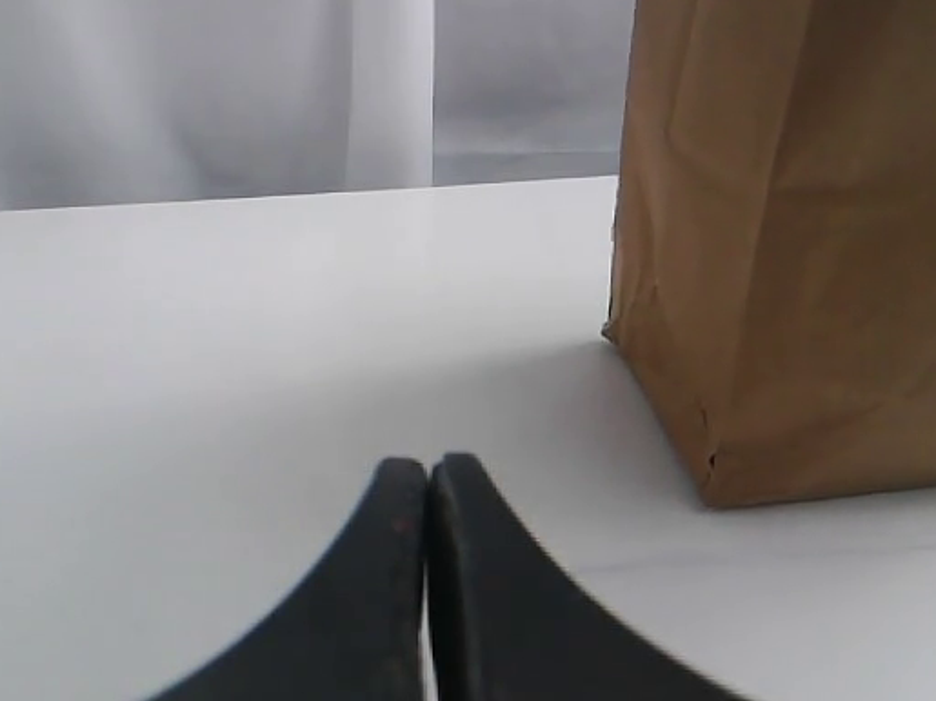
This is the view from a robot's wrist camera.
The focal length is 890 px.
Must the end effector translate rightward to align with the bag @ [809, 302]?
yes

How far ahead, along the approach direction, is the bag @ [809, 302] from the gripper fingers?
about 19.6 cm

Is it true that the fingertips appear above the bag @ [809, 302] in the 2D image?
no

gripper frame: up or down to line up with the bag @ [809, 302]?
down

